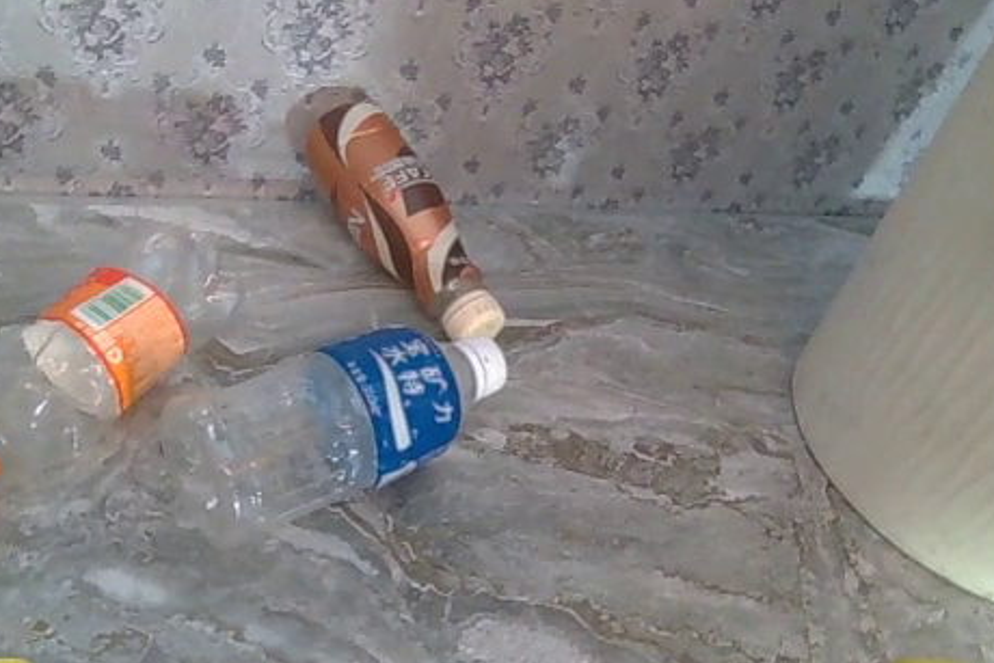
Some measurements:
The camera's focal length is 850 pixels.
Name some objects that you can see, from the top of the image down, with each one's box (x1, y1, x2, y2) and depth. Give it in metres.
1. brown plastic bottle: [305, 97, 506, 339], 0.478 m
2. clear bottle blue label: [320, 328, 462, 486], 0.365 m

